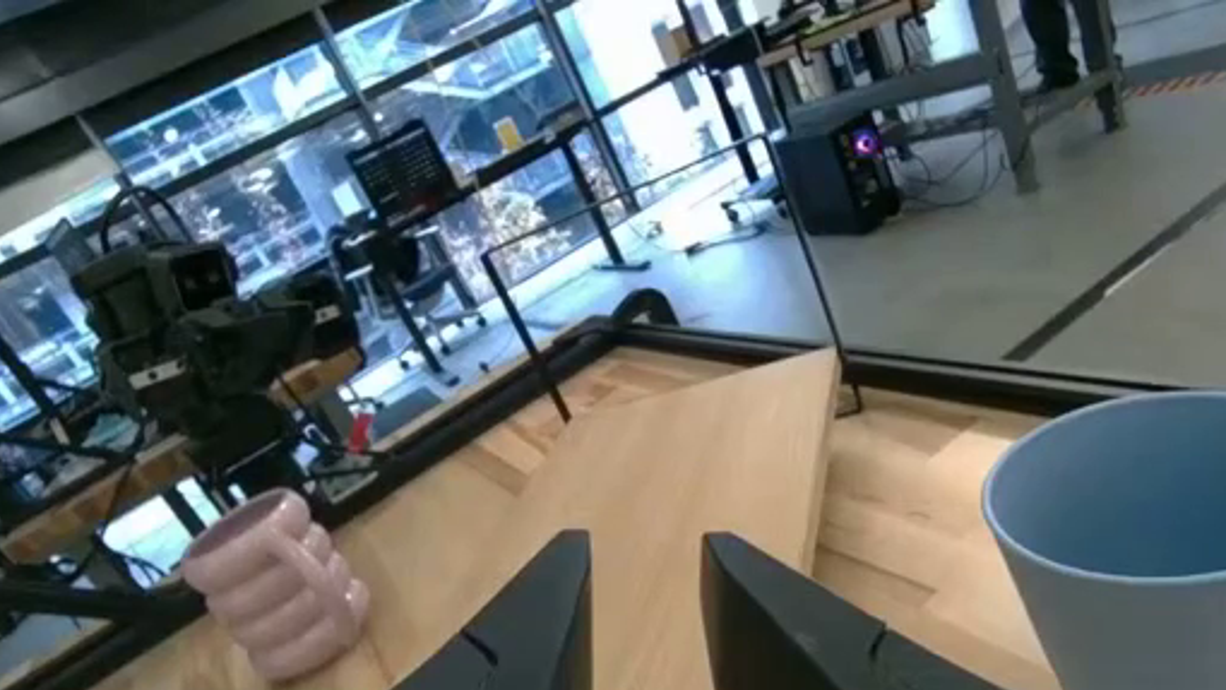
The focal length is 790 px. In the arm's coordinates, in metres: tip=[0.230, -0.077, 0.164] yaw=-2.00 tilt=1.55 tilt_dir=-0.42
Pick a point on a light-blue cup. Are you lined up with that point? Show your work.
Light-blue cup: pixel (1174, 503)
Going straight down, the gripper lands: below the picture
Error right in the picture: about 0.124 m
Error up in the picture: about 0.105 m
Picture right, in the arm's axes = (cos(yaw), sin(yaw)) = (cos(-2.00), sin(-2.00)) = (-0.416, -0.909)
Picture up, in the arm's axes = (-sin(yaw), cos(yaw)) = (0.909, -0.416)
Move = error right * picture right + error up * picture up = 0.124 * (-0.416, -0.909) + 0.105 * (0.909, -0.416) = (0.044, -0.156) m
Target = tip + move = (0.230, -0.077) + (0.044, -0.156) = (0.274, -0.233) m
Length of the move = sqrt(0.044^2 + (-0.156)^2) = 0.162 m
Lined up (within 0.02 m)? 0.162 >= 0.02, so no
